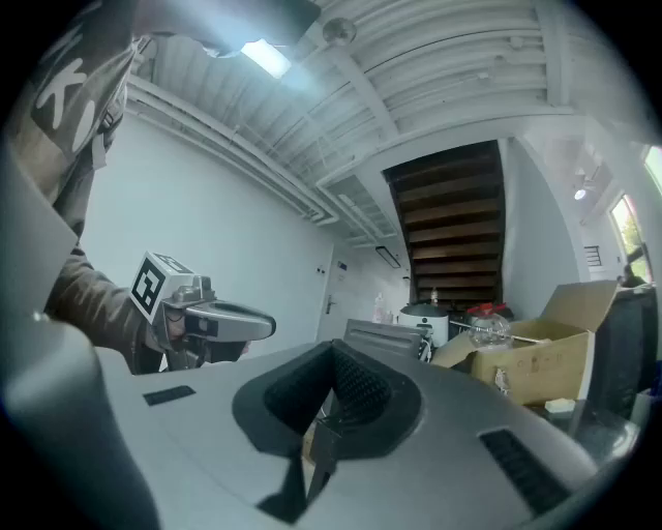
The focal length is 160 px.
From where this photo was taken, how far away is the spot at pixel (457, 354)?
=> about 55.2 cm
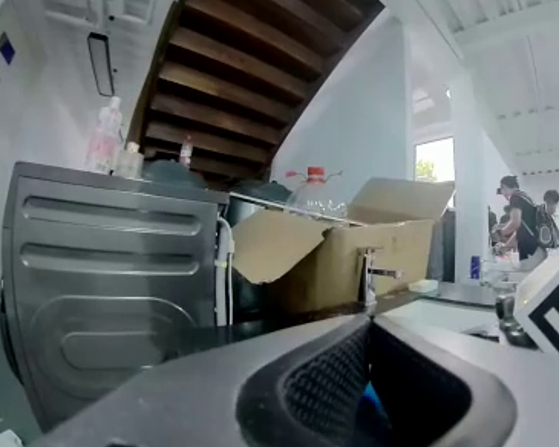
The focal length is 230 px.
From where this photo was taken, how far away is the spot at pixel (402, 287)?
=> about 78.0 cm
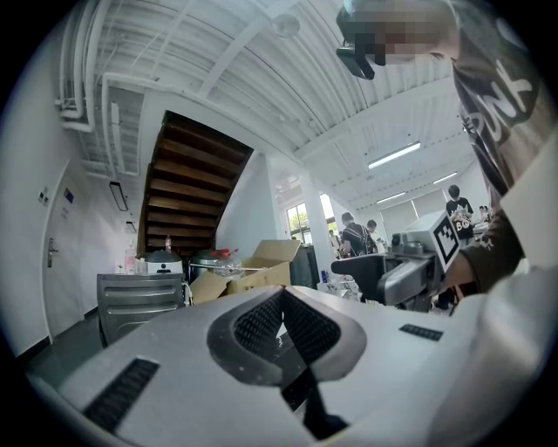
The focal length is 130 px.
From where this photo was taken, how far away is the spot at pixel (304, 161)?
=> about 230.8 cm
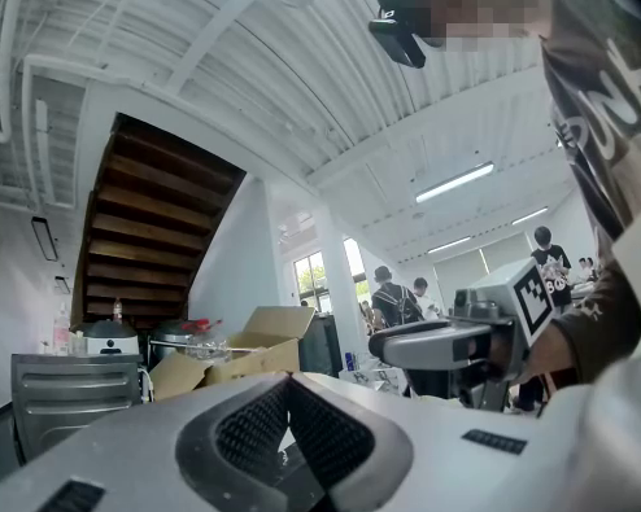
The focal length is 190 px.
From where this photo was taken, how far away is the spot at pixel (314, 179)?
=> about 231.1 cm
